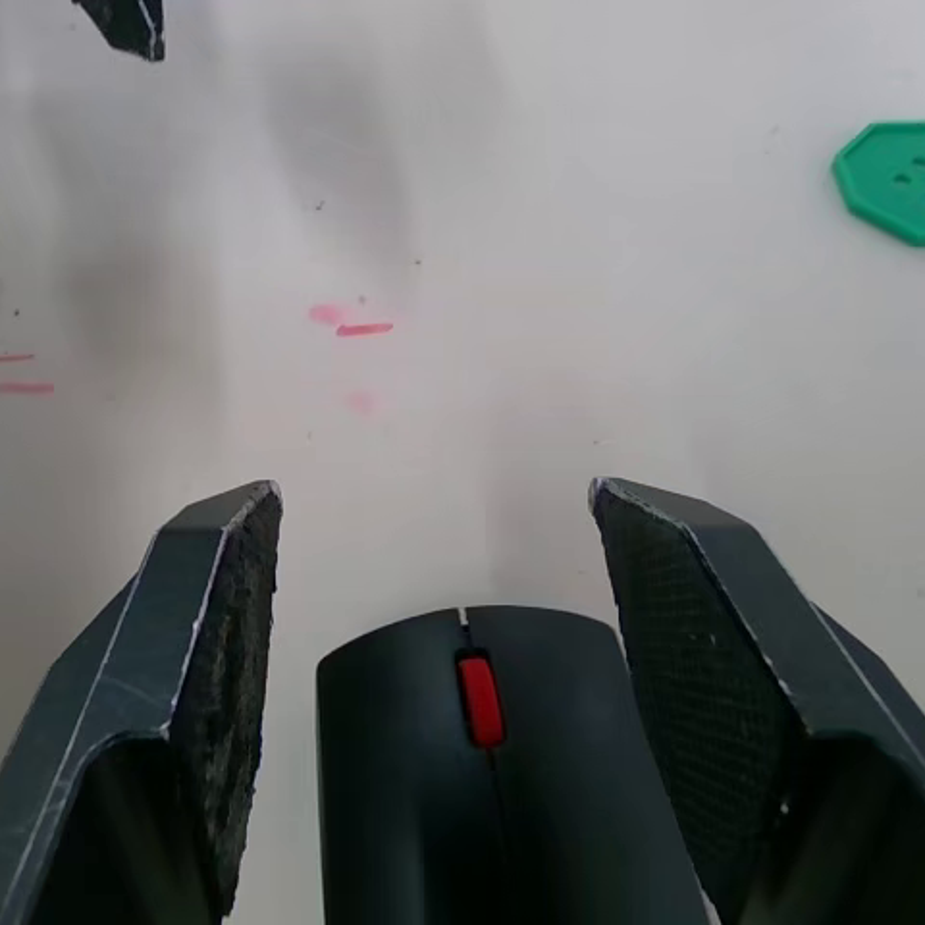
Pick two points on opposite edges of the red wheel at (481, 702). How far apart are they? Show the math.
Actual size ≈ 1.6 cm
Edges: (472, 653), (490, 748)
Apparent size = √((490 − 472)² + (748 − 653)²) = 97 px
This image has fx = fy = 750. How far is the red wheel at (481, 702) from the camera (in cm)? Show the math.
Distance from the camera = focal length × actual size ÷ apparent size = 750 × 1.6 ÷ 97 = 12.4 cm
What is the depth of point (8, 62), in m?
0.271
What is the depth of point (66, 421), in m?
0.190
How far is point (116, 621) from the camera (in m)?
0.065
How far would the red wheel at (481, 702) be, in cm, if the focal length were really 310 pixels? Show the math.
Distance from the camera = focal length × actual size ÷ apparent size = 310 × 1.6 ÷ 97 = 5.1 cm
